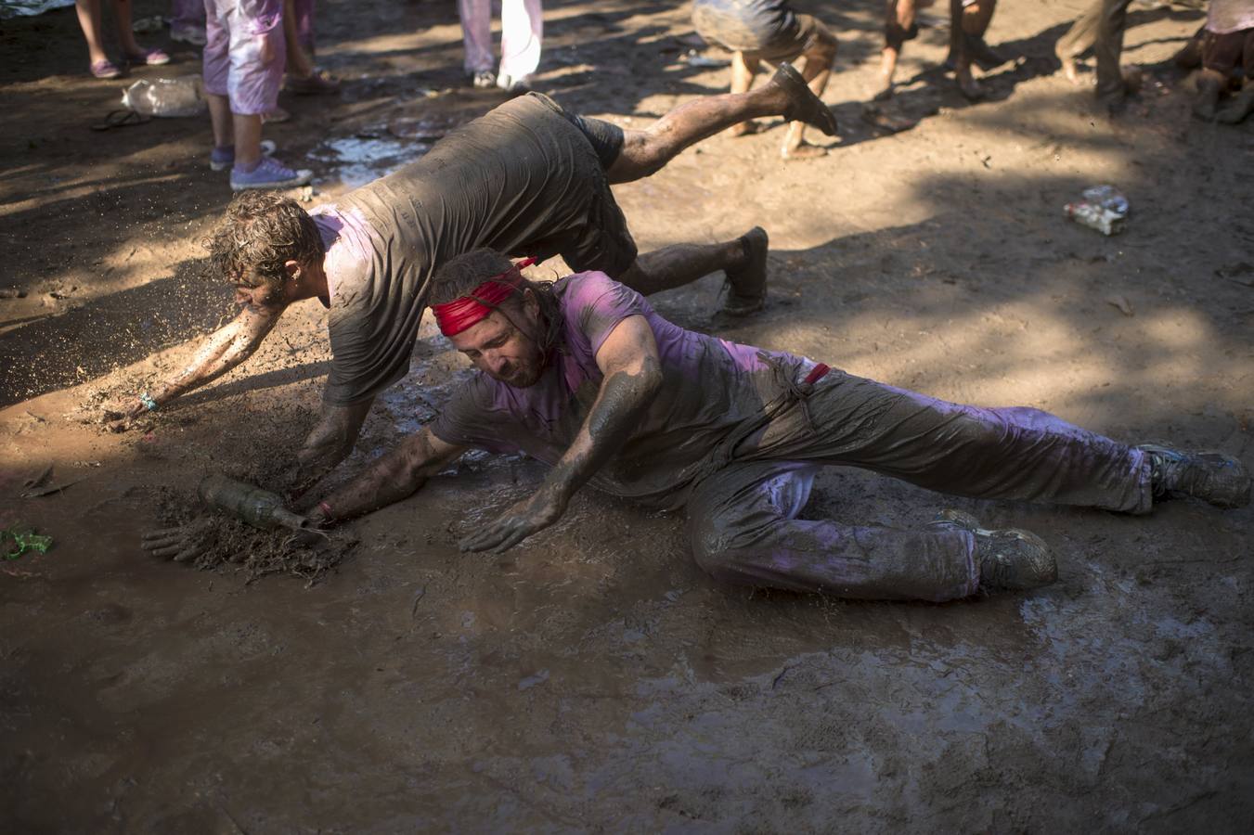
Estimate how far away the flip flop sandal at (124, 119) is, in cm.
648.0
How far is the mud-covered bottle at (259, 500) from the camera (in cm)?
329.9
